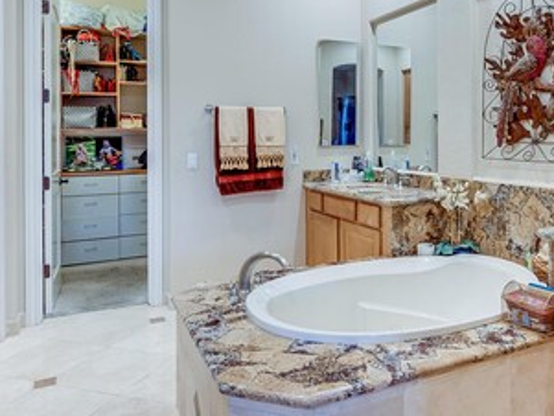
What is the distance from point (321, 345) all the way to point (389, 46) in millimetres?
2823

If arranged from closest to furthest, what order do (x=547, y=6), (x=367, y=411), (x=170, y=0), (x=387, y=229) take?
(x=367, y=411) → (x=547, y=6) → (x=387, y=229) → (x=170, y=0)

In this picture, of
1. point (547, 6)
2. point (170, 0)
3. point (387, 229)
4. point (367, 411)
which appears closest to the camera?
point (367, 411)

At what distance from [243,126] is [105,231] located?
6.93 feet

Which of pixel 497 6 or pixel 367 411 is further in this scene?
pixel 497 6

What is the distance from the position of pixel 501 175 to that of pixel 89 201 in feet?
12.5

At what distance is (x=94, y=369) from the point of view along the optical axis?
2.99m

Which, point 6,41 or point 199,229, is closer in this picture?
point 6,41

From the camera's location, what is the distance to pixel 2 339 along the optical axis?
11.4 ft

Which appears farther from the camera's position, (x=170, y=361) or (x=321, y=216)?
(x=321, y=216)

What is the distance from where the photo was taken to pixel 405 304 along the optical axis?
8.83ft

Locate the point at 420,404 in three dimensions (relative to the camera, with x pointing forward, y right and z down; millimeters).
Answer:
(1606, 460, 603)

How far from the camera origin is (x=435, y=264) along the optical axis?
2.70m

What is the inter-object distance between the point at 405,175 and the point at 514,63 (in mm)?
1223

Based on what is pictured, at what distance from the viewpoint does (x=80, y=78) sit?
5.00m

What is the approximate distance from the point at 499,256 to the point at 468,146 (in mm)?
703

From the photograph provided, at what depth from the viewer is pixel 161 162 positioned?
12.5ft

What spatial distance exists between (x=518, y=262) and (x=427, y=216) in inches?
24.8

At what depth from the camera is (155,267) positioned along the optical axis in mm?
3952

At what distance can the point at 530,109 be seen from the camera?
101 inches

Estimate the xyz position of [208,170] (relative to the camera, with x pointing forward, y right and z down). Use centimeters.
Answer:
(387, -49, -31)

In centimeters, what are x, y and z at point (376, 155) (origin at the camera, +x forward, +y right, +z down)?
(412, 86, -46)

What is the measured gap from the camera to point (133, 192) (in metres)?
5.21
